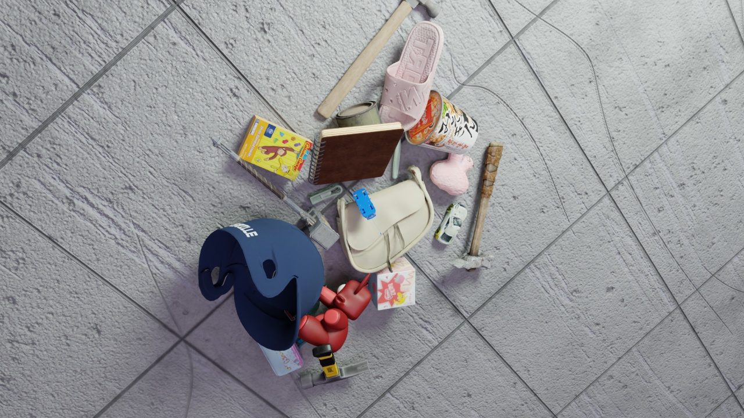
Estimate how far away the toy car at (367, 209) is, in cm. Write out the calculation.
Edge pixels: (357, 189), (381, 235)
Physical span ≈ 11.1 cm
Apparent span = √((381 - 357)² + (235 - 189)²) = 52 px
Focal length ≈ 530 px
Distance from the camera = focal length × physical span / apparent span = 530 × 11.1 / 52 = 113.1 cm
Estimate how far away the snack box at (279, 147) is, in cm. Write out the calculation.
Edge pixels: (245, 135), (304, 162)
Physical span ≈ 13.4 cm
Apparent span = √((304 - 245)² + (162 - 135)²) = 65 px
Distance from the camera = focal length × physical span / apparent span = 530 × 13.4 / 65 = 109.3 cm
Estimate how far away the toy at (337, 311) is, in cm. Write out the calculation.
Edge pixels: (368, 274), (323, 345)
Physical span ≈ 18.8 cm
Apparent span = √((368 - 323)² + (345 - 274)²) = 84 px
Distance from the camera = focal length × physical span / apparent span = 530 × 18.8 / 84 = 118.6 cm
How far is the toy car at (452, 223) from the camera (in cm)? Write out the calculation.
Edge pixels: (461, 204), (441, 243)
Physical span ≈ 10.5 cm
Apparent span = √((461 - 441)² + (243 - 204)²) = 44 px
Distance from the camera = focal length × physical span / apparent span = 530 × 10.5 / 44 = 126.5 cm
